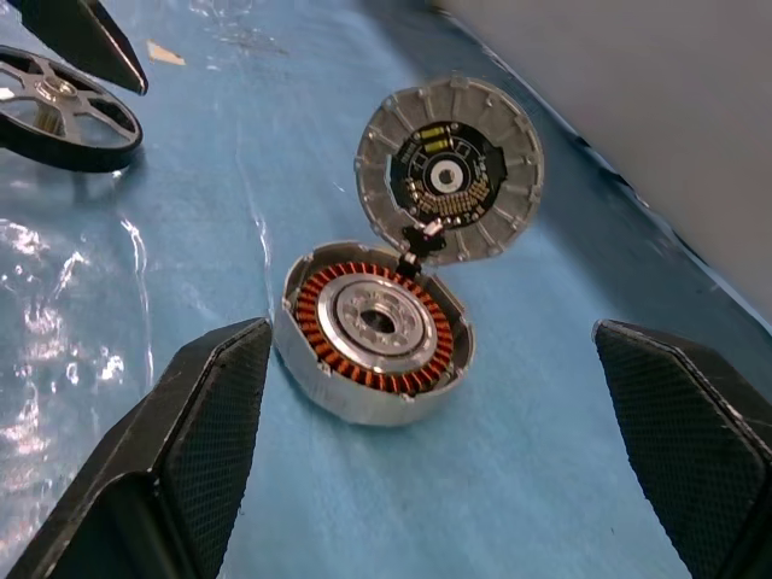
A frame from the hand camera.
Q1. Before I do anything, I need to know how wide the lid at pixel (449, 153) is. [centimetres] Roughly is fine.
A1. 9

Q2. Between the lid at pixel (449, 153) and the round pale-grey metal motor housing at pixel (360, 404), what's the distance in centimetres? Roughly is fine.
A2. 13

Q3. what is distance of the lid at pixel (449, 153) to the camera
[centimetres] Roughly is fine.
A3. 23

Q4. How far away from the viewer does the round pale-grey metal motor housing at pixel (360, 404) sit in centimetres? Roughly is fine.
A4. 20

